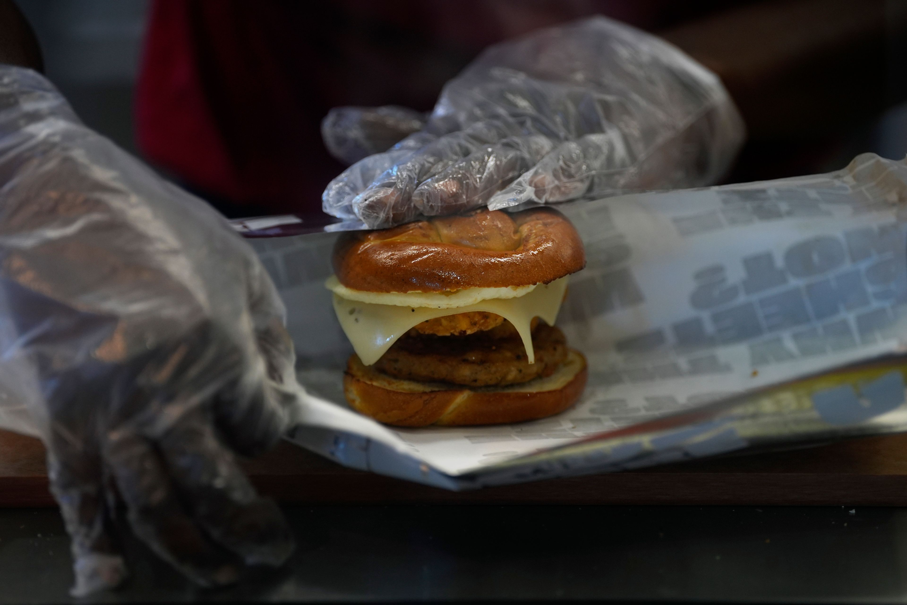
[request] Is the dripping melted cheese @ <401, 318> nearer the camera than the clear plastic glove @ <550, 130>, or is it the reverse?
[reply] dripping melted cheese
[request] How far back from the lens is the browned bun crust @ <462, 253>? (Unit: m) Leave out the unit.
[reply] 0.356
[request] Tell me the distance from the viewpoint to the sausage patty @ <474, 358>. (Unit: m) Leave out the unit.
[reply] 0.380
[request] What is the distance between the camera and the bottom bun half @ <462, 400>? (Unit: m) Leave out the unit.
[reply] 0.371
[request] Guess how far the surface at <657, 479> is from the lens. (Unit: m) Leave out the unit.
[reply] 0.328
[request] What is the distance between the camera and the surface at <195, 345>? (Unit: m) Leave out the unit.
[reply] 0.290
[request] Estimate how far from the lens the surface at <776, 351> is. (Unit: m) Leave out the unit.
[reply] 0.415
